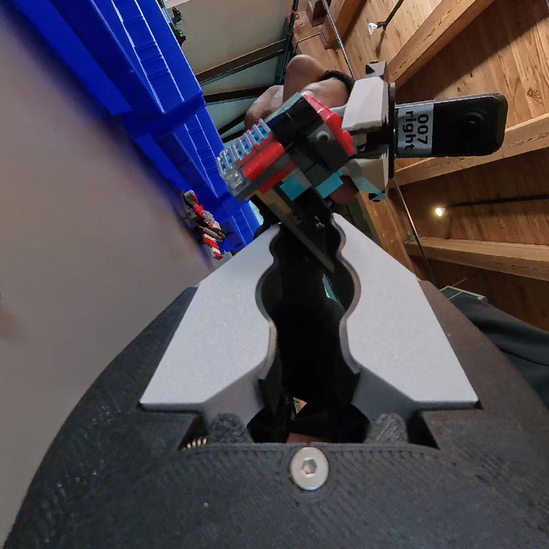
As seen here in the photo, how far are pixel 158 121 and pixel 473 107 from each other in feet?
1.114

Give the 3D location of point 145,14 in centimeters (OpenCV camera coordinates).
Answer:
(-16.1, -33.5, 40.6)

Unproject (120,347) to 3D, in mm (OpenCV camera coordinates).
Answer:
(-77, 37, 177)

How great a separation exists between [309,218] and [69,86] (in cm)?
28.3

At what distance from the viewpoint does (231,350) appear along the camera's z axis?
0.254 ft

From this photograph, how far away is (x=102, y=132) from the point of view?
1.031 feet

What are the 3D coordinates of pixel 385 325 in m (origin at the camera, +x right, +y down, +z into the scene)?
(0.029, 0.013, 0.079)

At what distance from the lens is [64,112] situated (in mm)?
248

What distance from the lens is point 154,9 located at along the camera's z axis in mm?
405

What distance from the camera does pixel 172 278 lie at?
0.307 m

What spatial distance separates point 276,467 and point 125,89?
374 mm

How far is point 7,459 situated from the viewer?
0.329ft

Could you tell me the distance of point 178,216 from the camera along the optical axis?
0.461 meters

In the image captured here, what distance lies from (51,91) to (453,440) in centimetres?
31.7

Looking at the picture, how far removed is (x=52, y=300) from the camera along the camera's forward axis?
146 mm

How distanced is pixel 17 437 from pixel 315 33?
238.41 inches

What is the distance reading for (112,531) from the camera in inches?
1.94
